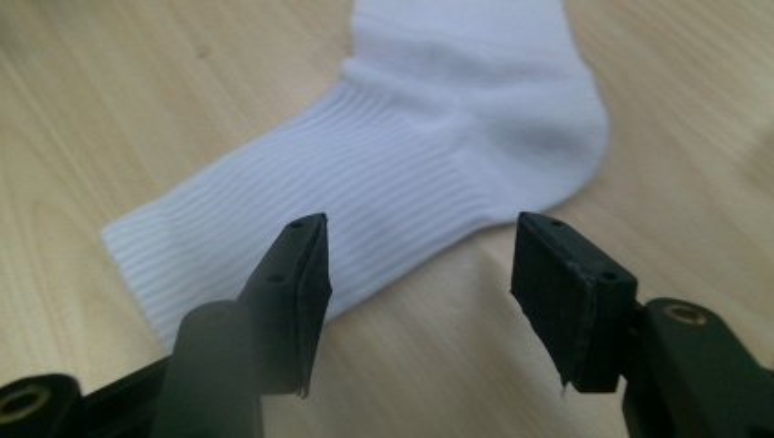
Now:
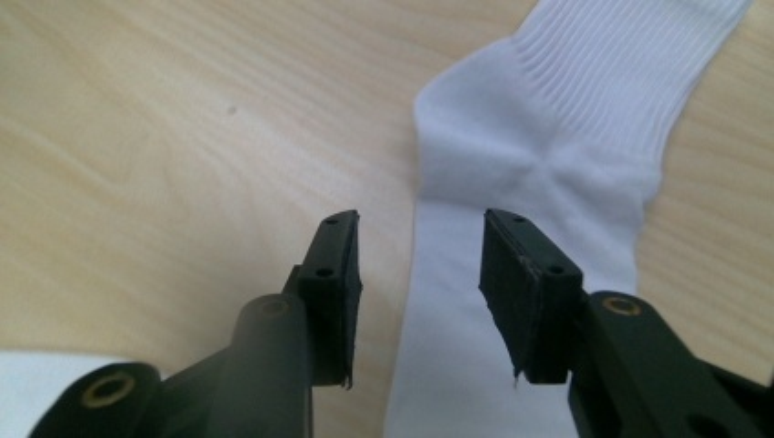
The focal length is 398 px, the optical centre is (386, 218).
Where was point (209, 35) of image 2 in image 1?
out of view
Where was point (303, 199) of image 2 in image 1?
[684, 137]
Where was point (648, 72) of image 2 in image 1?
out of view
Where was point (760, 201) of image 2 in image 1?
out of view
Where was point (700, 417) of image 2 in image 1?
on the gripper
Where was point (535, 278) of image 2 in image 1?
on the gripper
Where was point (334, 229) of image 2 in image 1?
on the gripper
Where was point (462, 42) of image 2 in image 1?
out of view
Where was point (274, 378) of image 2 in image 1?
on the gripper
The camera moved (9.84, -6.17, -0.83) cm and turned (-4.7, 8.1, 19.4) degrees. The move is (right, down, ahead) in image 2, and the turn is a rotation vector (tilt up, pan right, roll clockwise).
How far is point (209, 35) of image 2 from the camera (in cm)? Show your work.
Match in image 1: out of view, so can't triangulate
Depth: about 16.7 cm
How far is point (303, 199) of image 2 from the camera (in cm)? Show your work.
Match in image 1: (684, 137)
Lens distortion: small
With the camera's turn undone = (684, 137) rotated by (4.7, -8.1, -19.4) degrees = (567, 30)
Parallax in x = 567 - 303 = 264 px
Pixels from centre = 567 - 386 = 181 px
Depth = (focal length * move right - pixels from centre * move ahead) / parallax = (398 * 9.84 - 181 * (-0.83)) / 264 = (3916.32 - (-150.23)) / 264 = 4066.55 / 264 = 15.4 cm
